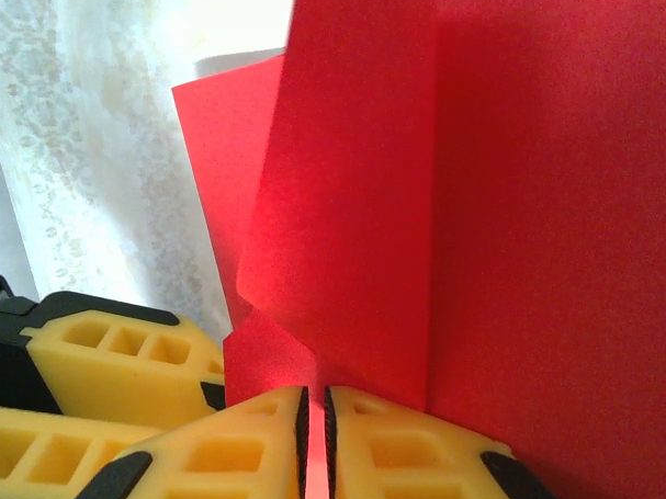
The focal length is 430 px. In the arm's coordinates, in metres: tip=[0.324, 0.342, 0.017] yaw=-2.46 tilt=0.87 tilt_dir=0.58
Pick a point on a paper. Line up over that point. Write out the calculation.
Paper: at (492, 195)
Spot straight below the gripper: (322, 404)
Offset right in the image ≈ 0.029 m
Offset up in the image ≈ 0.052 m
Image right, in the arm's axes = (cos(yaw), sin(yaw)) = (cos(-2.46), sin(-2.46)) = (-0.777, -0.630)
Image up, in the arm's axes = (-sin(yaw), cos(yaw)) = (0.630, -0.777)
Move = offset right * image right + offset up * image up = 0.029 * (-0.777, -0.630) + 0.052 * (0.630, -0.777) = (0.010, -0.059) m
Goal = tip + move = (0.324, 0.342) + (0.010, -0.059) = (0.334, 0.283) m
Distance to move = sqrt(0.010^2 + (-0.059)^2) = 0.060 m
Lined up to begin with (within 0.02 m)? 0.060 >= 0.02, so no
